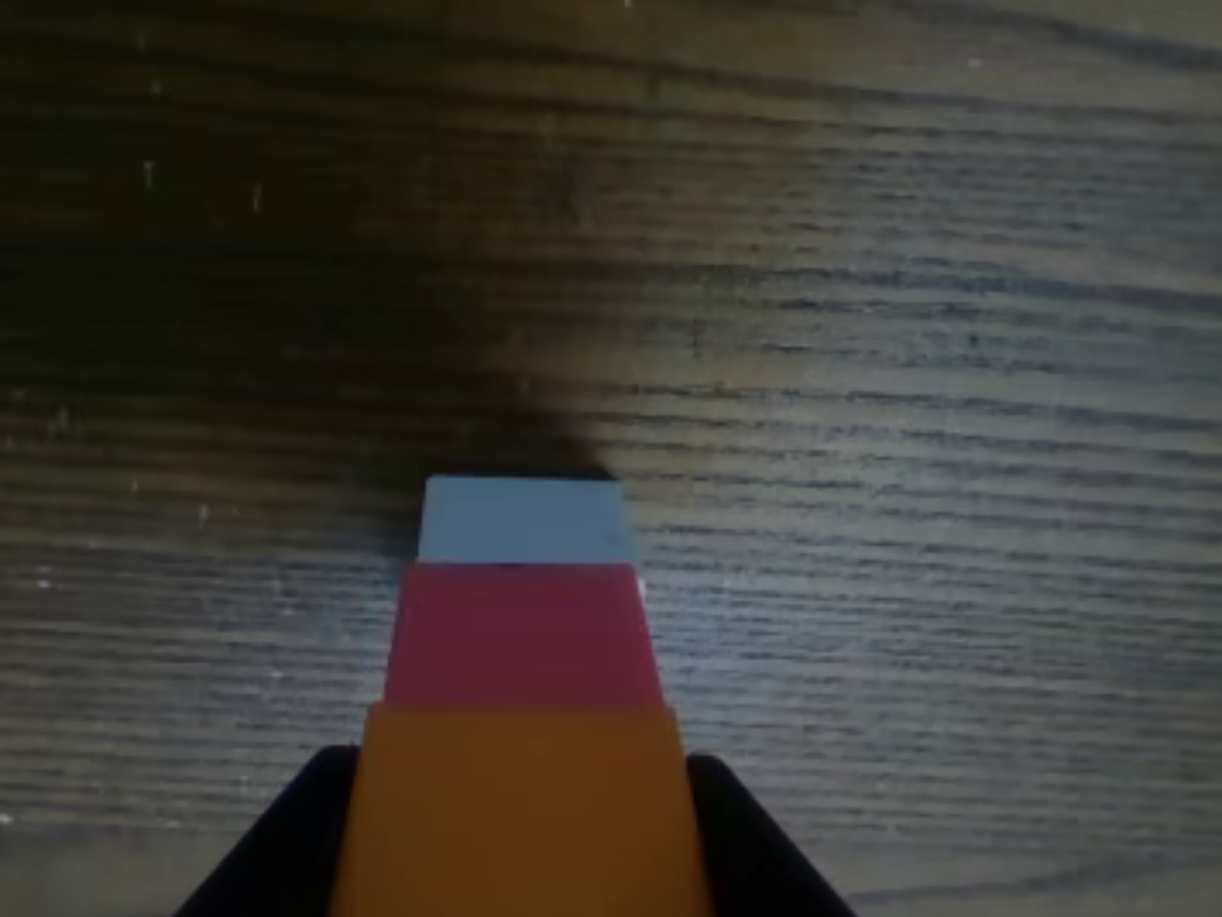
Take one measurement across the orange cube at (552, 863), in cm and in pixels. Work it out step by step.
Real span ≈ 2.4 cm
Edge pixels: (341, 863), (701, 863)
Span in pixels = 701 − 341 = 360 px
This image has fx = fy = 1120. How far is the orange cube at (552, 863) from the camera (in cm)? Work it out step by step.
Distance from the camera = focal length × real span / span in pixels = 1120 × 2.4 / 360 = 7.5 cm
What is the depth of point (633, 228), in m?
0.137
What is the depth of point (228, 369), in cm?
14.2
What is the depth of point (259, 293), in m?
0.139
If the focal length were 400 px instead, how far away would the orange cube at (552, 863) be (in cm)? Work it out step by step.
Distance from the camera = focal length × real span / span in pixels = 400 × 2.4 / 360 = 2.7 cm
